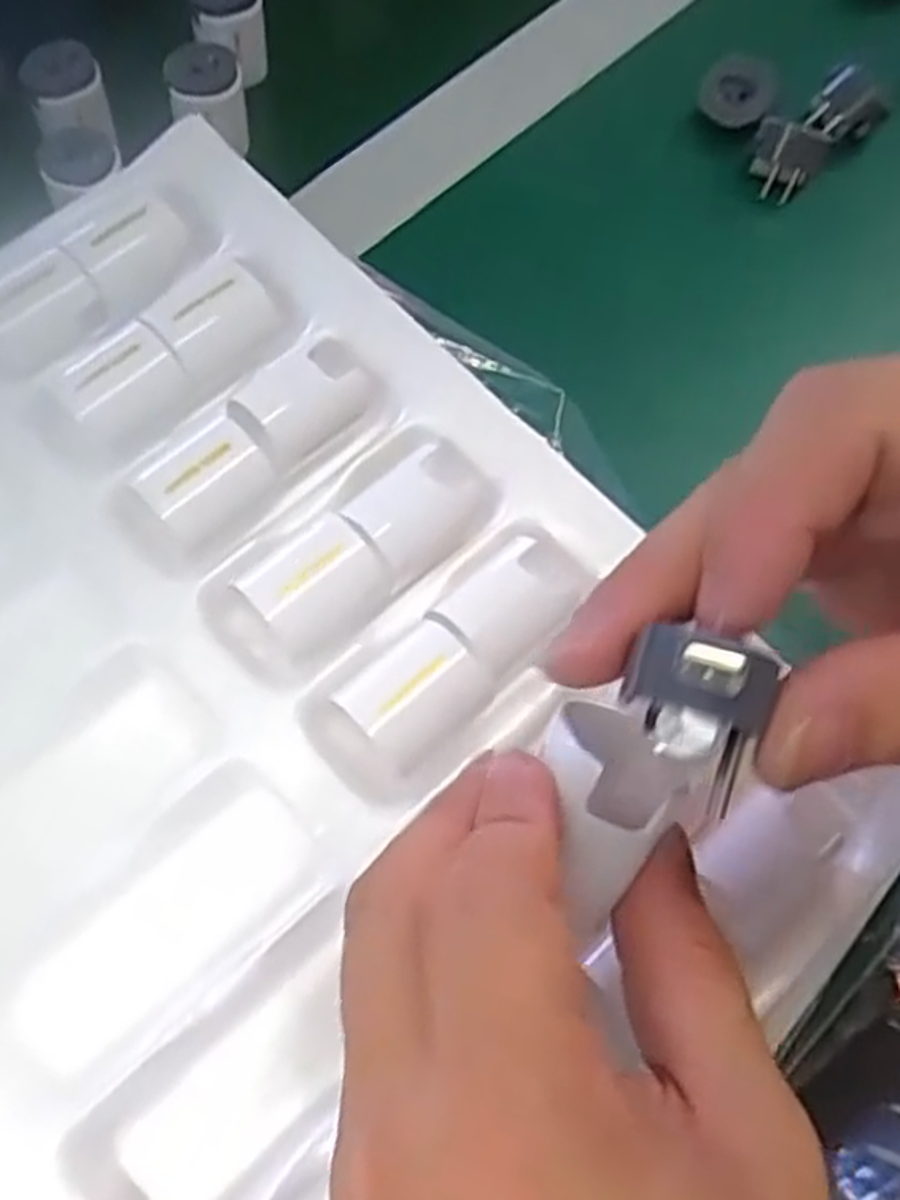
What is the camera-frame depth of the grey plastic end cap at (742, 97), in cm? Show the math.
Edges: (697, 92), (778, 92)
Actual size across the view ≈ 3.3 cm
Size in the image = 778 - 697 = 81 px
Focal length ≈ 1030 px
Depth = focal length · actual size / size in the image = 1030 · 3.3 / 81 = 42.0 cm
